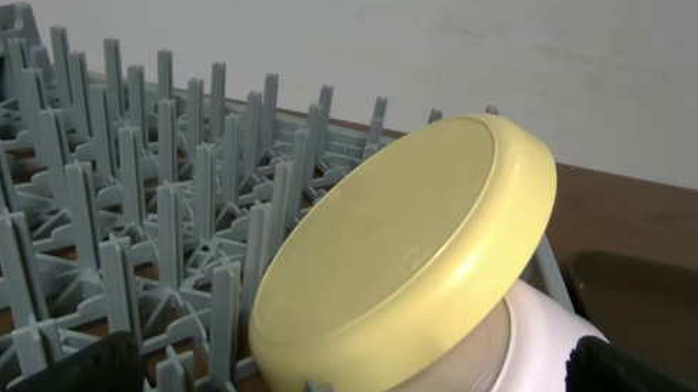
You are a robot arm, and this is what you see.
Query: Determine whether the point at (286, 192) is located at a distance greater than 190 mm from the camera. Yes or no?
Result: yes
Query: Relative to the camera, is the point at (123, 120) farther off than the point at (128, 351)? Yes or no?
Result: yes
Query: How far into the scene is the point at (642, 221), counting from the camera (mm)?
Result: about 524 mm
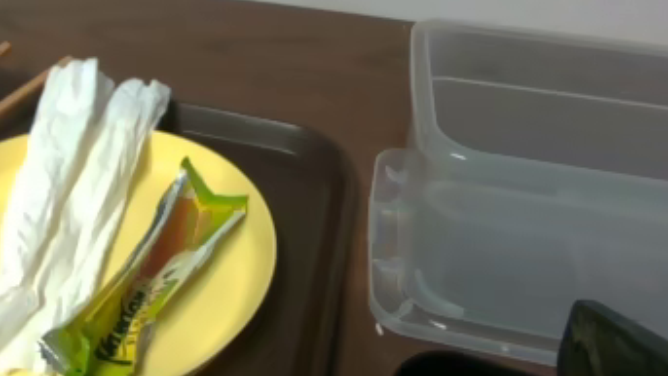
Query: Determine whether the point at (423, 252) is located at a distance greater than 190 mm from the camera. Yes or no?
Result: yes
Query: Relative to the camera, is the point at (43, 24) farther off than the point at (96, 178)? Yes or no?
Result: yes
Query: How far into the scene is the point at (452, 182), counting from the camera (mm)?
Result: about 259 mm
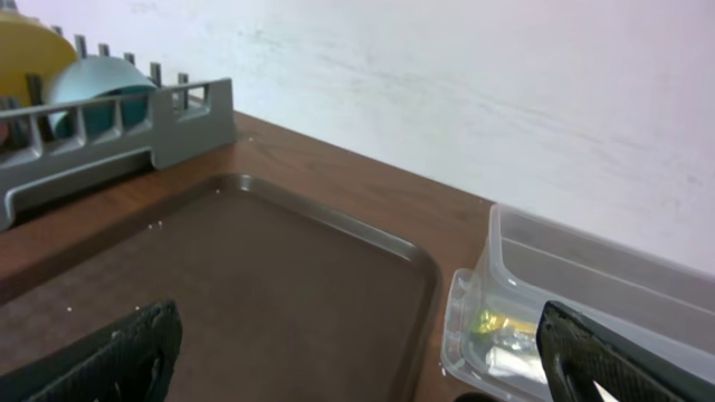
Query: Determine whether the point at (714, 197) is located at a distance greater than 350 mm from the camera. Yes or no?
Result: yes
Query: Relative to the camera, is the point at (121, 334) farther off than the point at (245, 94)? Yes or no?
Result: no
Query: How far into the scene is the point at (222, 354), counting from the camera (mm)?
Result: about 260 mm
